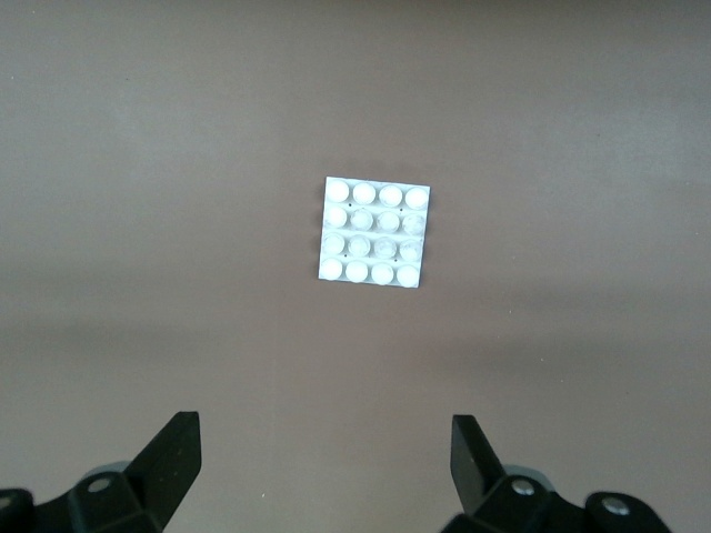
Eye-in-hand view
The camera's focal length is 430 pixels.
Operator: Depth estimate for the spot at pixel <581, 333>, please.
A. 38 centimetres
B. 56 centimetres
Robot: B
Operator: What is the distance between the camera and the spot at pixel <337, 173>?
A. 16 centimetres
B. 53 centimetres
C. 29 centimetres
Robot: B
Operator: Please report the distance between the lens and the spot at pixel <110, 442>.
A. 30 centimetres
B. 59 centimetres
Robot: B
Operator: More than 46 centimetres between the camera and the spot at pixel <290, 471>?
A. No
B. Yes
Robot: B
